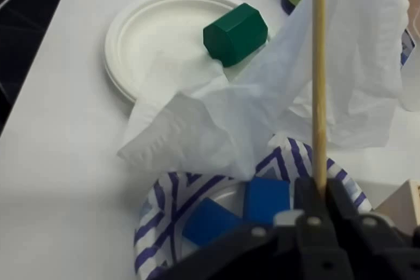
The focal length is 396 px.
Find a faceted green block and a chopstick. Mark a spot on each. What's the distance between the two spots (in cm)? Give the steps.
Faceted green block: pixel (234, 36), depth ≈ 32.2 cm
Chopstick: pixel (319, 84), depth ≈ 16.5 cm
Gap in the image plane ≈ 8.0 cm
Depth gap = 32.2 − 16.5 = 15.7 cm
Distance = √(gap in the image plane² + depth gap²) = √(8.0² + 15.7²) = 17.6 cm
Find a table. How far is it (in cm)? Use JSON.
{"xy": [60, 208], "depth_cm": 26.1}
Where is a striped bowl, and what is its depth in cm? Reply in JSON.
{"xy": [148, 246], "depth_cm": 22.2}
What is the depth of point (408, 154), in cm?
33.9
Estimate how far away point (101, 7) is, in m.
0.360
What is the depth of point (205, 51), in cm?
35.1
